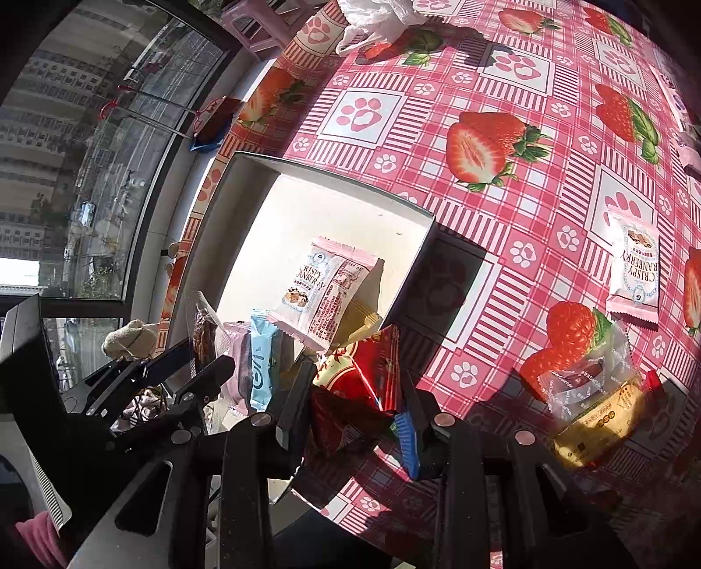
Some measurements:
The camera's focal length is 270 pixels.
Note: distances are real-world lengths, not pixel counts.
**Question:** distance from the spot at pixel (x=259, y=151) to the spot at pixel (x=194, y=140)?
**Answer:** 134.0 cm.

**Question:** Which is further off, the spot at pixel (x=333, y=77) or the spot at pixel (x=486, y=141)?
**Answer:** The spot at pixel (x=333, y=77).

**Question:** Is the spot at pixel (x=259, y=151) less than 54 cm away from where the picture was taken? True or false?
**Answer:** True.

**Question:** What depth would a depth sensor at the camera report for the spot at pixel (x=194, y=140)?
**Answer:** 114.7 cm.

**Question:** Note to self: check how much farther the spot at pixel (x=180, y=321) is from the camera than the spot at pixel (x=368, y=137).
**Answer:** 6.2 cm.

**Question:** I want to know how far the spot at pixel (x=486, y=141) is from the spot at pixel (x=182, y=100).
**Answer:** 173.7 cm.

